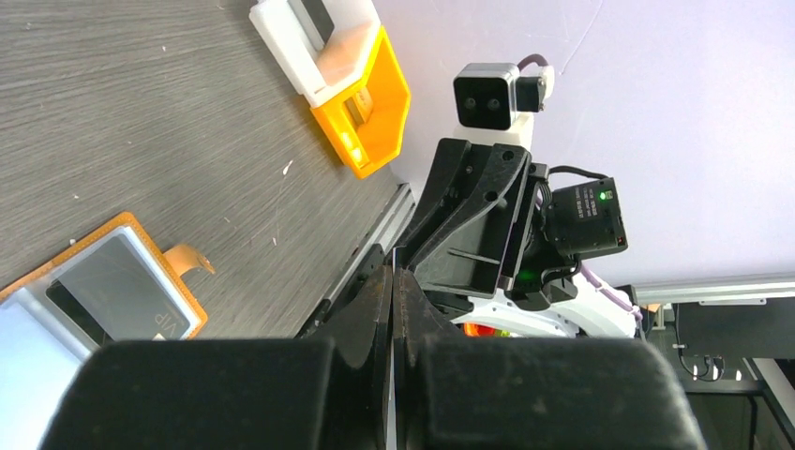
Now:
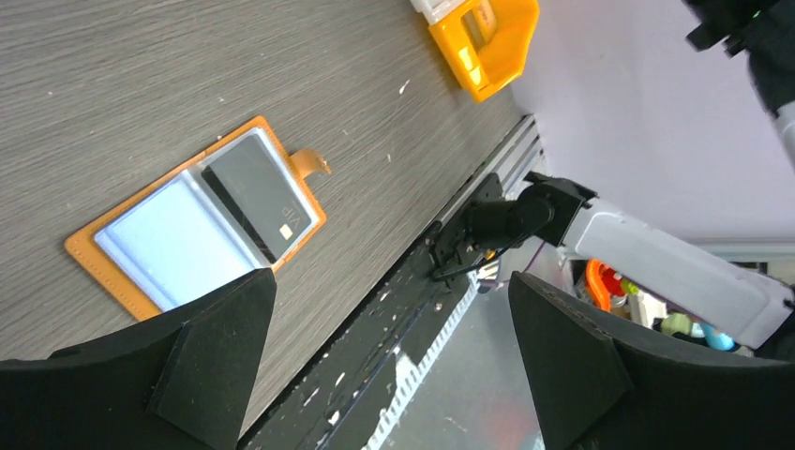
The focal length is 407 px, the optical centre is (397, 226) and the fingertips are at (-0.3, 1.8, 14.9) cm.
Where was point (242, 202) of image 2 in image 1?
[103, 316]
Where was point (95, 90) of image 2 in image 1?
out of view
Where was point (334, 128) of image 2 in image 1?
[214, 217]
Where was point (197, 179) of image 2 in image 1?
[39, 298]
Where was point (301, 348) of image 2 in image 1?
out of view
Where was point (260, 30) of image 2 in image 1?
[127, 116]
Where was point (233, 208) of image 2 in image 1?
[90, 326]
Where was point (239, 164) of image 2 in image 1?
[99, 272]
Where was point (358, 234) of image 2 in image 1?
[244, 327]
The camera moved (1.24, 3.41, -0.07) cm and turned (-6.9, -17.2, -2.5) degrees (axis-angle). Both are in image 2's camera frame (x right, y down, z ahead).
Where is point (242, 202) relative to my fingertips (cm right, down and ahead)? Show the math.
In image 1: (103, 316)
Lens distortion: small
Without the rotation = (103, 316) rotated by (6.9, 17.2, 2.5) degrees = (261, 248)
Disparity in y = 248 - 202 = 46 px
Pixels from centre = 248 - 226 = 22 px
Depth = (focal length · move down - pixels from centre · move ahead) / disparity = (407 · 3.41 - 22 · (-0.07)) / 46 = (1387.87 - (-1.54)) / 46 = 1389.41 / 46 = 30.2 cm
Right of the camera = (x - centre x) · depth / focal length = (242 - 397) · 30.2 / 407 = -11.5 cm
Down from the camera = (y - centre y) · depth / focal length = (202 - 226) · 30.2 / 407 = -1.8 cm
Offset = (right, down, depth) - fingertips = (-11.5, -1.8, 30.2) - (-0.3, 1.8, 14.9) = (-11.2, -3.6, 15.3) cm
If I closed now, would that point be between the fingertips? no
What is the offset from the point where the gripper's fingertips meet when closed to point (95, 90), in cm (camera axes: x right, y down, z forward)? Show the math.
In image 1: out of view, so can't triangulate
Depth by eye ≈ 23.7 cm
Right of the camera ≈ -17.9 cm
Down from the camera ≈ -8.0 cm
Offset = (right, down, depth) - fingertips = (-17.9, -8.0, 23.7) - (-0.3, 1.8, 14.9) = (-17.6, -9.8, 8.8) cm
If I closed now, would that point be between the fingertips? no
